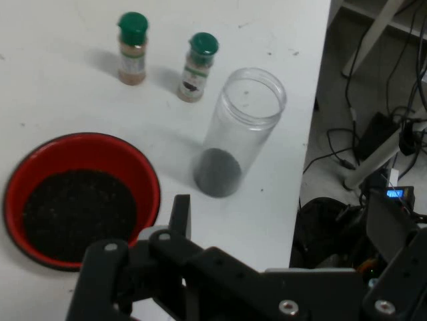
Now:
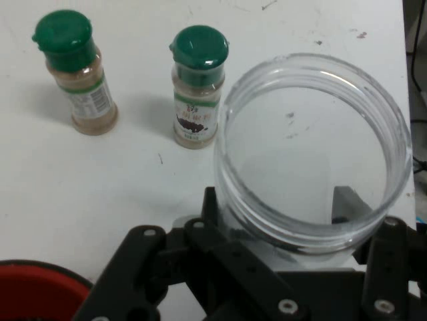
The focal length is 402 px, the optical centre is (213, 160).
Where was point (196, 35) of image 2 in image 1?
[203, 37]
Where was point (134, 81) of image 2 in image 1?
[156, 57]
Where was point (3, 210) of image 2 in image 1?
[76, 118]
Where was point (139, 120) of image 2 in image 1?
[157, 81]
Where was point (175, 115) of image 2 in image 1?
[182, 79]
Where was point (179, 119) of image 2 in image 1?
[183, 82]
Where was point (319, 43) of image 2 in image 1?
[270, 54]
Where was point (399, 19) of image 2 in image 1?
[320, 48]
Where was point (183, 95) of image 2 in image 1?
[190, 67]
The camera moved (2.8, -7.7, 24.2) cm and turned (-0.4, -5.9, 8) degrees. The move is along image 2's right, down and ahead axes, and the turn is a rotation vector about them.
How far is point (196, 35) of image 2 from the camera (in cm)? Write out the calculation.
Same point in image 1: (203, 37)
Lens distortion: small
Without the rotation = (203, 37) rotated by (0.4, 5.9, -8) degrees = (227, 34)
Shift in x = 227 − 196 = 31 px
Pixels from centre = 227 − 213 = 14 px
Depth = (focal length × move right − pixels from centre × move ahead) ÷ shift = (402 × 2.8 − 14 × 24.2) ÷ 31 = (1125.6 − 338.8) ÷ 31 = 786.8 ÷ 31 = 25.4 cm
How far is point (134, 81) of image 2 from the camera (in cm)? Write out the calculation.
Same point in image 1: (156, 57)
Lens distortion: small
Without the rotation = (156, 57) rotated by (0.4, 5.9, -8) degrees = (184, 61)
Shift in x = 184 − 134 = 50 px
Pixels from centre = 184 − 213 = -29 px
Depth = (focal length × move right − pixels from centre × move ahead) ÷ shift = (402 × 2.8 − (-29) × 24.2) ÷ 50 = (1125.6 − (-701.8)) ÷ 50 = 1827.4 ÷ 50 = 36.5 cm
